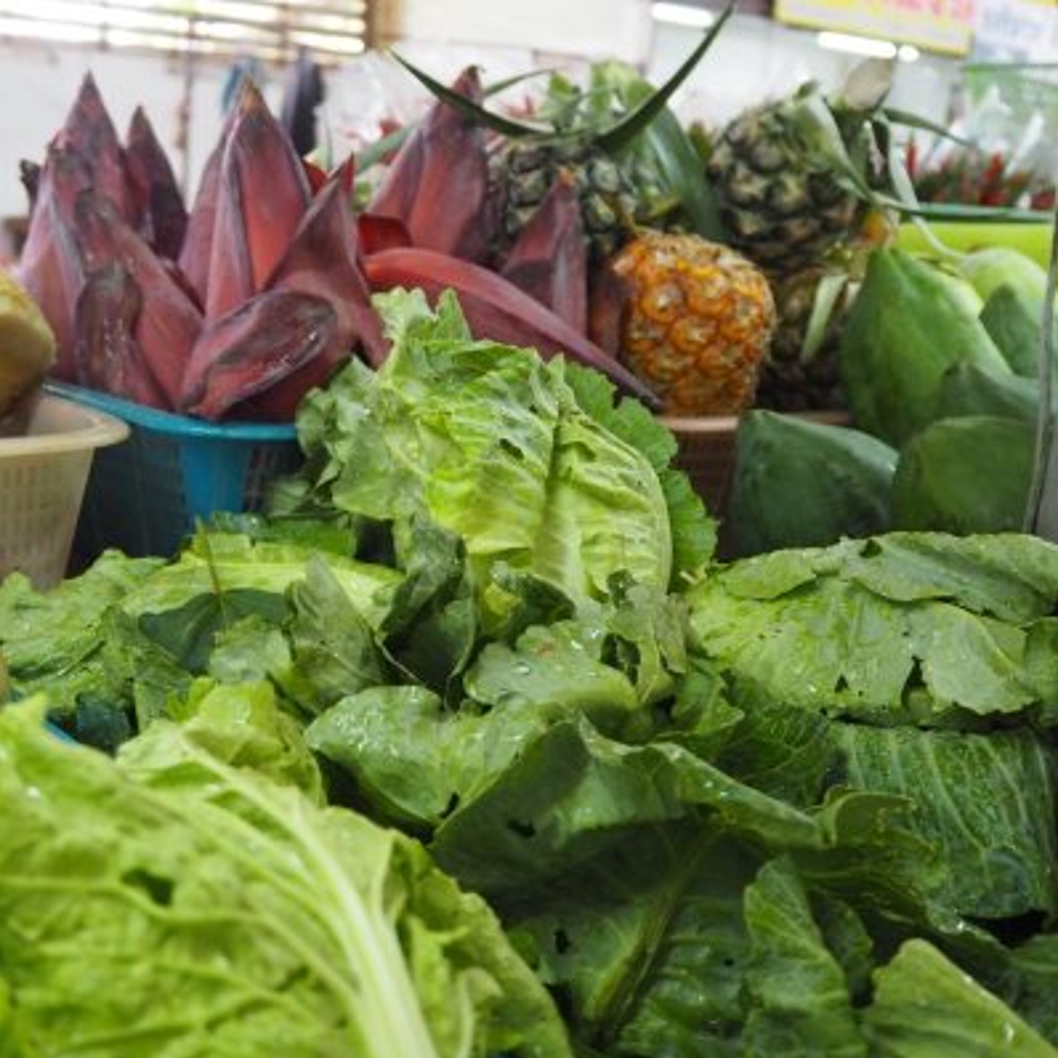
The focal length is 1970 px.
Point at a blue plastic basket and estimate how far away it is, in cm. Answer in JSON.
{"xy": [171, 477], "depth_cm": 124.0}
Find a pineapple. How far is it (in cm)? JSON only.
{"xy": [801, 171], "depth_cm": 156.1}
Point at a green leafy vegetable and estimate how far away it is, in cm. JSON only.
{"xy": [503, 458], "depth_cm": 101.8}
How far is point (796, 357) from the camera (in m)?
1.570
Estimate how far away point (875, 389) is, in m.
1.413
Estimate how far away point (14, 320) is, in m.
1.187
